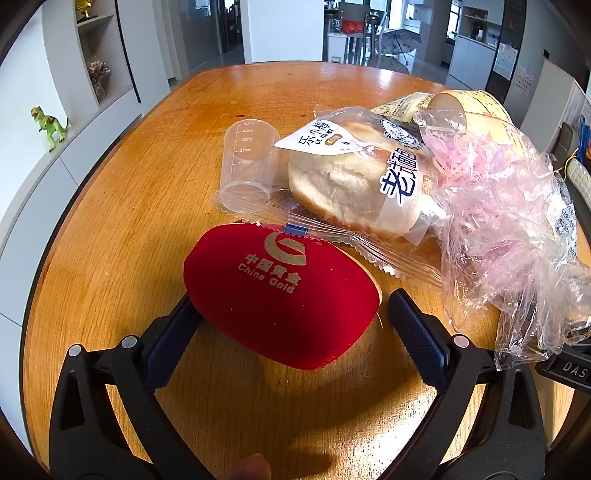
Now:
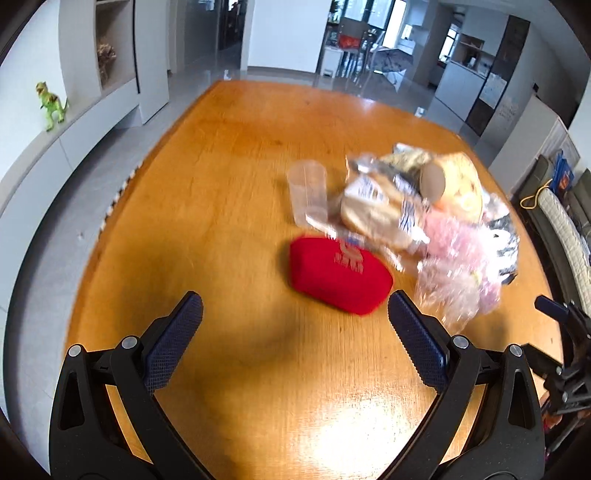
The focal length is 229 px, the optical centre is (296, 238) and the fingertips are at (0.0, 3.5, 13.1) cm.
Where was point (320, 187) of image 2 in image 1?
[263, 152]
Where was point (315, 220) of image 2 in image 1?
[241, 202]
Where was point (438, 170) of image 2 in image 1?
[452, 101]
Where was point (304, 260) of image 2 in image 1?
[195, 268]
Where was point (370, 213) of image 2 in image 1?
[330, 175]
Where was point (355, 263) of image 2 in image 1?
[285, 270]
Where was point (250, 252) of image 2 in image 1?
[165, 255]
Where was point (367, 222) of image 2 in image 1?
[329, 191]
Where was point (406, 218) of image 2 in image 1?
[395, 175]
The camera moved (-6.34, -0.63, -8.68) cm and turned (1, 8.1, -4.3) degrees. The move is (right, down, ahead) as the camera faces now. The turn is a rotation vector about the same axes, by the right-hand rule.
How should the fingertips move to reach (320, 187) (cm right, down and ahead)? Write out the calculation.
In image 1: (263, 152)
Lens distortion: small
With the camera's turn undone = (263, 152) rotated by (-1, -8.1, 4.3) degrees = (236, 151)
Disparity in x = 236 - 320 = -84 px
Pixels from centre = 236 - 296 = -60 px
Depth = (focal length * move right - pixels from centre * move ahead) / disparity = (229 * (-6.34) - (-60) * (-8.68)) / (-84) = (-1451.86 - 520.8) / (-84) = -1972.66 / (-84) = 23.5 cm
Right of the camera = (x - centre x) * depth / focal length = (320 - 296) * 23.5 / 229 = 2.5 cm
Down from the camera = (y - centre y) * depth / focal length = (187 - 238) * 23.5 / 229 = -5.2 cm
From the fingertips = (right, down, depth) - fingertips = (2.5, -5.2, 23.5) - (0.0, 3.5, 13.1) = (2.5, -8.7, 10.4) cm
Between the fingers? no
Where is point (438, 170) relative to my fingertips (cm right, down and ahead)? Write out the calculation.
In image 1: (452, 101)
Lens distortion: too large to triangulate
Estimated depth ≈ 21.2 cm
Right of the camera ≈ 15.9 cm
Down from the camera ≈ -7.6 cm
From the fingertips = (right, down, depth) - fingertips = (15.9, -7.6, 21.2) - (0.0, 3.5, 13.1) = (15.9, -11.1, 8.1) cm
Between the fingers? no
